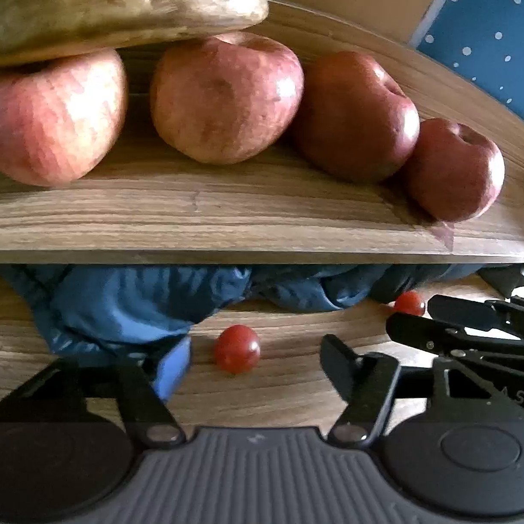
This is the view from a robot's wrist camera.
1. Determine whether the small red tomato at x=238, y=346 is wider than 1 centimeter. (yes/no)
yes
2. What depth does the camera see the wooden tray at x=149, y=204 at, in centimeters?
The camera is 12.3 centimeters from the wooden tray at x=149, y=204.
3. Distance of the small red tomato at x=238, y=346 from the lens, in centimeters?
I'd estimate 15.5 centimeters.
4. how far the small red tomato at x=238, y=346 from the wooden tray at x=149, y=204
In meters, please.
The distance is about 0.080 meters.
